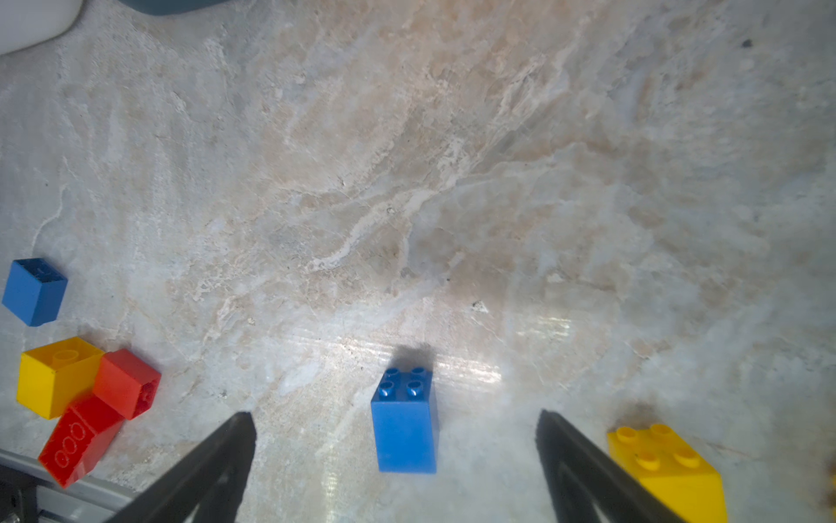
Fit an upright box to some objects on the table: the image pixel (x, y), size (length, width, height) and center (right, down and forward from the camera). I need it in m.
1. blue toy brick: [405, 421]; [0.047, 0.033, 0.031]; [-0.005, 0.082, 0.171] m

